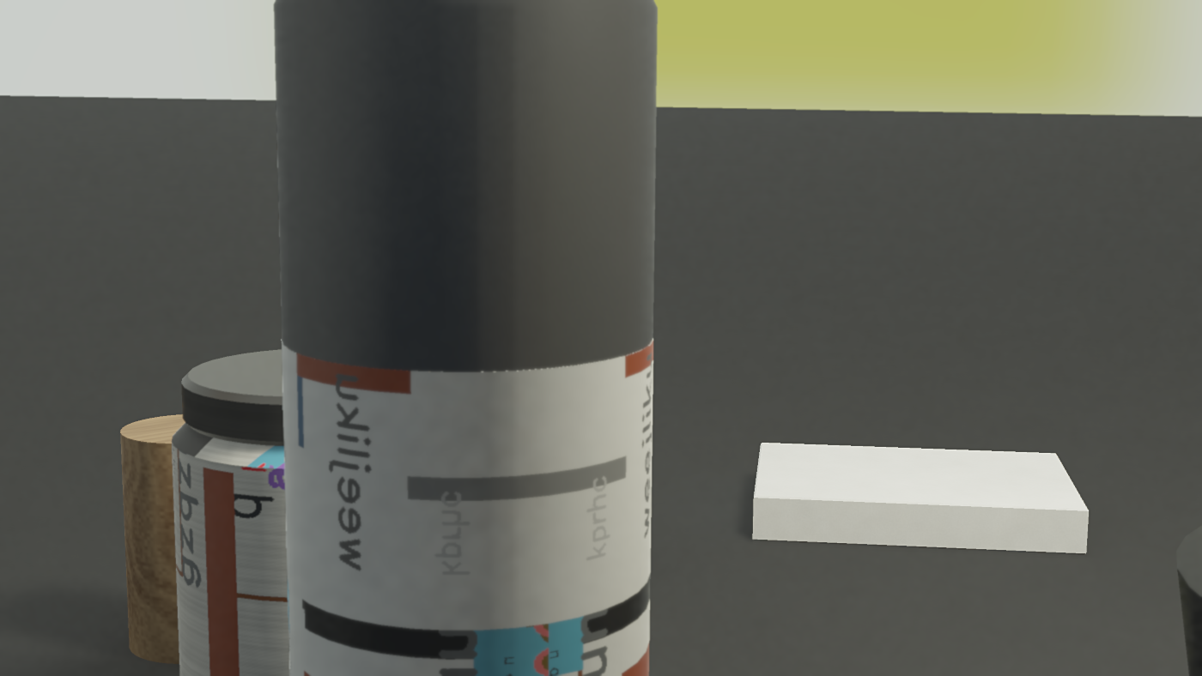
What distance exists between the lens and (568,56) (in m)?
0.364

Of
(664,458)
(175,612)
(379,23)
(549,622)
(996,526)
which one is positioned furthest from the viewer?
(664,458)

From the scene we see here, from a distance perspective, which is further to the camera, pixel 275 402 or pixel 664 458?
pixel 664 458

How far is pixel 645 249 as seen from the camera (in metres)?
0.394

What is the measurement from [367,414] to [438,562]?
0.117ft

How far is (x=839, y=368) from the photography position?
1.180m

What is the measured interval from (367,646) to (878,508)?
0.424 meters

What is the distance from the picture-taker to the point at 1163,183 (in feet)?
8.732

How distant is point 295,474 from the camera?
396mm

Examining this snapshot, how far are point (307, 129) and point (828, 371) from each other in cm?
82.6

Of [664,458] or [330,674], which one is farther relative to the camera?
[664,458]

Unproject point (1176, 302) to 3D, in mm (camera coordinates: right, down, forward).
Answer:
(495, -31, 1482)

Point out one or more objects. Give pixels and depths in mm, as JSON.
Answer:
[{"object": "box", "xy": [918, 498], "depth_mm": 774}]

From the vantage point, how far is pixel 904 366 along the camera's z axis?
3.898 ft

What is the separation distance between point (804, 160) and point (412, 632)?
273.1cm

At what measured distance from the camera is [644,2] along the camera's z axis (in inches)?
15.08

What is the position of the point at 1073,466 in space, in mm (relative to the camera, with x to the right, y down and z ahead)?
(252, 68, 919)

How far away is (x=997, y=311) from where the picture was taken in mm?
1424
